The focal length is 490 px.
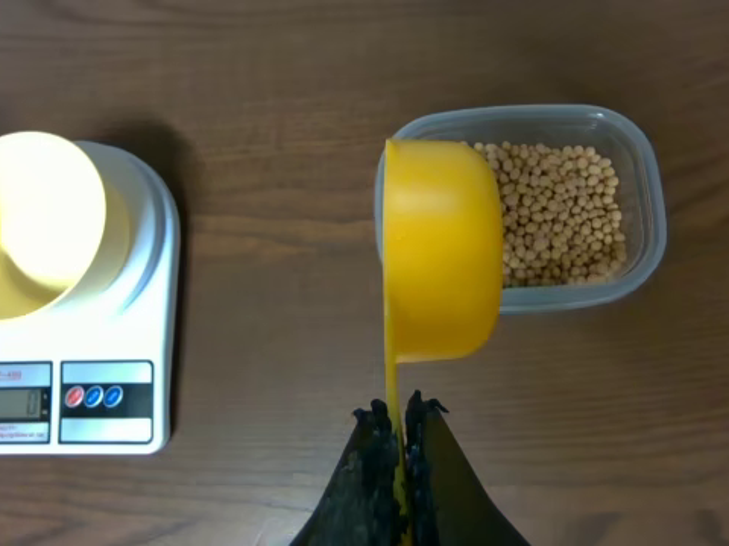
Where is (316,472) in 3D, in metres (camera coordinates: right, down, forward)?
(-0.031, 0.133, 0.330)

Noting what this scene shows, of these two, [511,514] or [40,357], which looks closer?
[511,514]

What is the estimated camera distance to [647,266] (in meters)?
0.26

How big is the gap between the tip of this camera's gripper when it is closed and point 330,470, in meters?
0.26

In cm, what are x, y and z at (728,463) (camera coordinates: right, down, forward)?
(22.9, 12.0, 29.9)

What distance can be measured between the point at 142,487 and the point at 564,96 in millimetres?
414

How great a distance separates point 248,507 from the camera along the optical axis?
33.1 cm

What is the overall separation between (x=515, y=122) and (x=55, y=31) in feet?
1.34

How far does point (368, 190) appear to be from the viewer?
36.8 cm

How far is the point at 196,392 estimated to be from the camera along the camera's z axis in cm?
35.2

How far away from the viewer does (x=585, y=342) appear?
32.5 centimetres

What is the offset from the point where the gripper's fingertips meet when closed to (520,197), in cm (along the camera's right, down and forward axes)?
(9.2, -8.1, 20.4)

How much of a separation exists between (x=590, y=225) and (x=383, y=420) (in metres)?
0.26

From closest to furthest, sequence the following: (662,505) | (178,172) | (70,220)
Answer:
1. (662,505)
2. (70,220)
3. (178,172)

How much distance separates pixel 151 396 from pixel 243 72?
260 millimetres

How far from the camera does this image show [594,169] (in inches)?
11.88

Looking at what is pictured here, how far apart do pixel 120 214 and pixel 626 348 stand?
0.34 metres

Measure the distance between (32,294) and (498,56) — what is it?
377 millimetres

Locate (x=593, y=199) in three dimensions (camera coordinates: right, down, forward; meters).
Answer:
(0.143, -0.046, 0.302)

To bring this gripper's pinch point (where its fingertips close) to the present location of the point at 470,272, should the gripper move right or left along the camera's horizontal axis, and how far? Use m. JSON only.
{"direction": "right", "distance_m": 0.018}

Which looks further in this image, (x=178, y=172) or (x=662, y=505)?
(x=178, y=172)

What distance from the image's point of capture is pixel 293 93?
39.4 centimetres

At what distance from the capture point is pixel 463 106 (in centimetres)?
37.3

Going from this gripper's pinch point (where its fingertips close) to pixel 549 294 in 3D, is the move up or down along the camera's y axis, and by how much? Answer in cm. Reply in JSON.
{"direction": "up", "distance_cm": 2.2}

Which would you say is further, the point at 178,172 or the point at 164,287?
the point at 178,172

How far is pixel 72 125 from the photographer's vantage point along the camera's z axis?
41.4cm

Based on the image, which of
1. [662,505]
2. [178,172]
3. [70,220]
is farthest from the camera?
[178,172]
